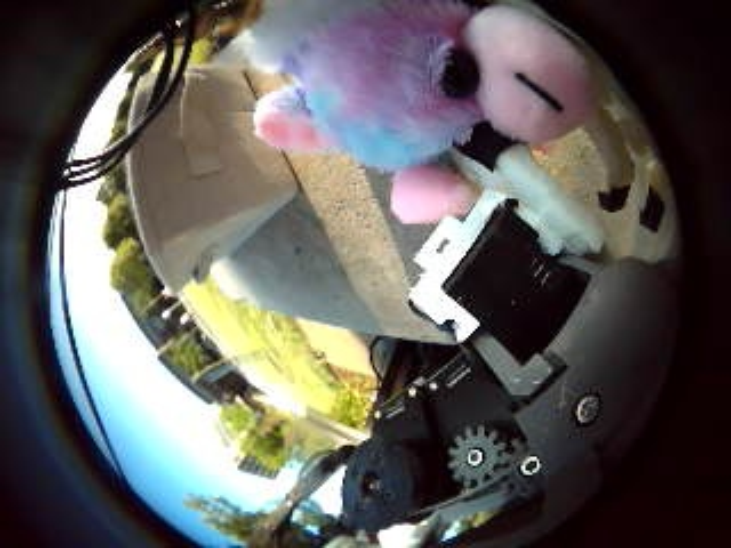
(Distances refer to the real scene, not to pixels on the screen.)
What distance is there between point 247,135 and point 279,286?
27.4 centimetres

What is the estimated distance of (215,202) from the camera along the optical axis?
3.91 inches

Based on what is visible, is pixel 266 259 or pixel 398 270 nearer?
pixel 398 270

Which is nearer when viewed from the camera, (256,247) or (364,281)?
(364,281)

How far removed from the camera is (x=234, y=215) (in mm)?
119

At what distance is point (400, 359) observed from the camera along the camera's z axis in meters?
0.338

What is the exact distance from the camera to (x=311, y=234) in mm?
218

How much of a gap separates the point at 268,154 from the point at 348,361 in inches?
75.33

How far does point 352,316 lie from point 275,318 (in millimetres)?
1852

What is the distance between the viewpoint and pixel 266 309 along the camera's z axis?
17.25 inches

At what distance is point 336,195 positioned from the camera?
0.174 m

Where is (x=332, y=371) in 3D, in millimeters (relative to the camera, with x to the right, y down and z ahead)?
(-427, 1351, 2076)

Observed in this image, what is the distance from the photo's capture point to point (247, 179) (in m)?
0.124

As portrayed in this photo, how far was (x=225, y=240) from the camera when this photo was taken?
17.9 cm

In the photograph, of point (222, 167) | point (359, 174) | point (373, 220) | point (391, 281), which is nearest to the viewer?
point (222, 167)

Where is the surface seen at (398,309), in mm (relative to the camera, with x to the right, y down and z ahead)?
(49, 57, 240)

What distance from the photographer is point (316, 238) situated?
8.65 inches

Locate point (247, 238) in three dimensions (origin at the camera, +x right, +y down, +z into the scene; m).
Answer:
(-0.218, -0.058, 0.283)

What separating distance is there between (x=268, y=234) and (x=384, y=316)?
0.739 ft

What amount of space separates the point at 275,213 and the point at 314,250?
0.255 feet

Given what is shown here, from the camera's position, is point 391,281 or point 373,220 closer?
point 373,220

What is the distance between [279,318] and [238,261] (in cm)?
160.2

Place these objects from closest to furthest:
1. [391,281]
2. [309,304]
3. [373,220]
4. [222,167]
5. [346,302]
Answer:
[222,167] < [373,220] < [391,281] < [346,302] < [309,304]
